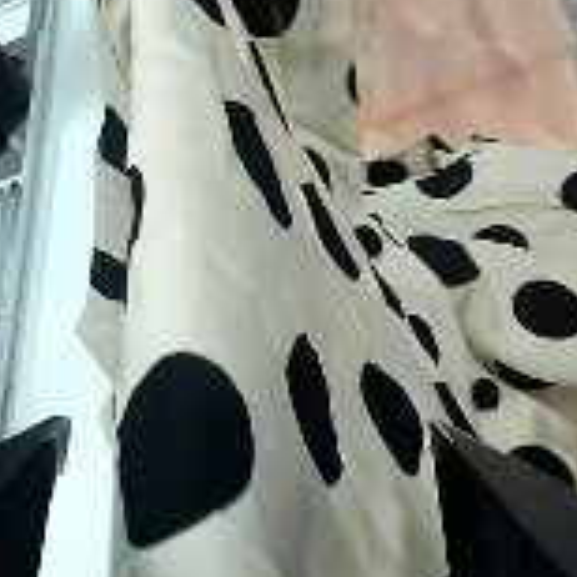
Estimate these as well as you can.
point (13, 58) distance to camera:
31.0 inches
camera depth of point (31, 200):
25.9 inches
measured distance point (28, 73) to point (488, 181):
18.3 inches
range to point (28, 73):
30.1 inches
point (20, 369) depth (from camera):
22.0 inches
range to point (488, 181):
18.9 inches
